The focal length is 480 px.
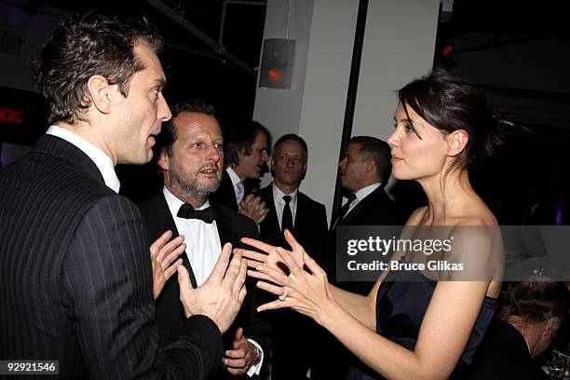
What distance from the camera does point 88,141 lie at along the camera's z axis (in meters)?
1.35

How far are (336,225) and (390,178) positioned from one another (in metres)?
0.97

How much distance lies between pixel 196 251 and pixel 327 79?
252 centimetres

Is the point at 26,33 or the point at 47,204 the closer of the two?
the point at 47,204

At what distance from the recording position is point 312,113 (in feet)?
14.2

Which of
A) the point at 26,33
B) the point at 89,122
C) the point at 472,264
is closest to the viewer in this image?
the point at 89,122

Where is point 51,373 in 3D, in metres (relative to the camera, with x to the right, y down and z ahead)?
(-0.56, 0.44, 1.17)

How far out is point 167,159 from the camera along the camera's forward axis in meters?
2.42

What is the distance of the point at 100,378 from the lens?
3.74 ft

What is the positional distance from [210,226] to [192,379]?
1128mm

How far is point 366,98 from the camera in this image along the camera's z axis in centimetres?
430

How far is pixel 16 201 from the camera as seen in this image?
3.92ft

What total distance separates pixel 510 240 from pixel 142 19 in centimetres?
421

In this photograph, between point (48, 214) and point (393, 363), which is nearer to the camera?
point (48, 214)

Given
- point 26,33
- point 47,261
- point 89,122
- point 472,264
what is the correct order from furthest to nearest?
point 26,33 → point 472,264 → point 89,122 → point 47,261

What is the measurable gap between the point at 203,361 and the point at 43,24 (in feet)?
29.0

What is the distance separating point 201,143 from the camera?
95.0 inches

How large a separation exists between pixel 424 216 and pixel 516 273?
974mm

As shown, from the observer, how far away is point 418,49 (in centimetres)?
426

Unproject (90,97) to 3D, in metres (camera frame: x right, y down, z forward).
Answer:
(-0.55, -0.26, 1.38)

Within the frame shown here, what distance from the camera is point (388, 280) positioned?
2049 mm

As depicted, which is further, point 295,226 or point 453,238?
point 295,226

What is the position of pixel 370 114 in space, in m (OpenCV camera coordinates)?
(0.76, -0.68, 4.32)
